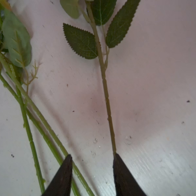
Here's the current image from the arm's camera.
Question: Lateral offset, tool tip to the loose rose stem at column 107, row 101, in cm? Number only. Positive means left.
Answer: -2.2

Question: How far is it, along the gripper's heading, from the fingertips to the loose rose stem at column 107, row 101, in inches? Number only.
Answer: 2.1

